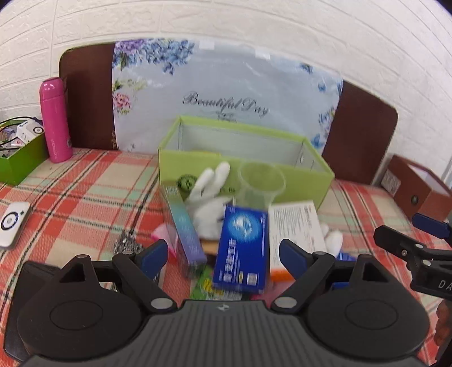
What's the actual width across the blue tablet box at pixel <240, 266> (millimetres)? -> Around 57 millimetres.
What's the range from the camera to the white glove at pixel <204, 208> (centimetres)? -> Around 28.3 centimetres.
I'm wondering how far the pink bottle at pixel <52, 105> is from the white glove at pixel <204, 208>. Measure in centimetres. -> Around 39.2 centimetres.
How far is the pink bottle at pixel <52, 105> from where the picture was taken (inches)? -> Around 12.0 inches.
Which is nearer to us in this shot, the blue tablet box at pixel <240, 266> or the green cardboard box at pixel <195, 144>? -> The blue tablet box.
